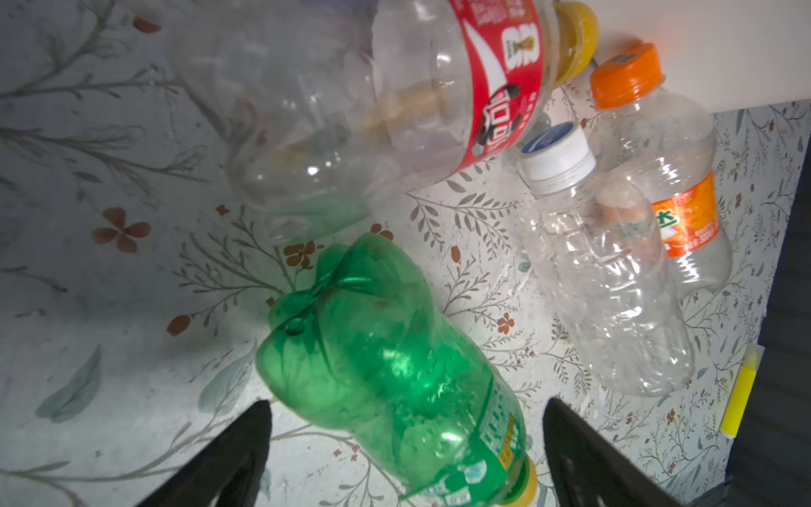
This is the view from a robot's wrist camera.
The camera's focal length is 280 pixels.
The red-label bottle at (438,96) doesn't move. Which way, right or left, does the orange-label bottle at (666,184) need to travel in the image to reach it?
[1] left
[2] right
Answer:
1
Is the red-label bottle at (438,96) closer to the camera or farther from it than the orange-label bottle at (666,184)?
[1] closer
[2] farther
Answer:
1
